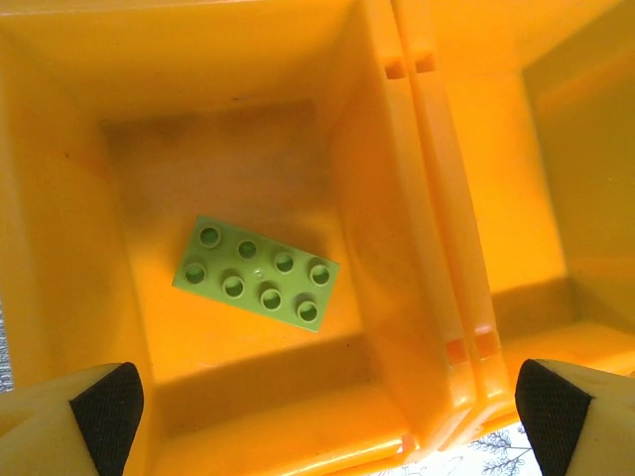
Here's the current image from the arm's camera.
The spot at pixel (176, 207) is at a depth of 0.175 metres.
The camera sees the spot at pixel (347, 356) at a depth of 0.186 metres.
The spot at pixel (399, 321) sits 0.142 metres from the camera.
Along the camera's viewing axis, the spot at pixel (297, 125) is 0.188 metres out.
